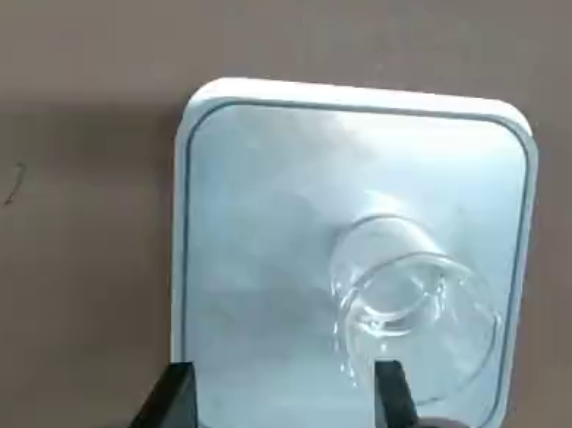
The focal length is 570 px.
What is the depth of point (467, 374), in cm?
24.4
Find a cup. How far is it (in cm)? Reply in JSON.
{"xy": [414, 304], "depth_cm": 23.8}
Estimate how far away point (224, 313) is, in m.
0.231
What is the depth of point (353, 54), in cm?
24.6
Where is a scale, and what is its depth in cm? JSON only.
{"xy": [288, 167], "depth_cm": 22.3}
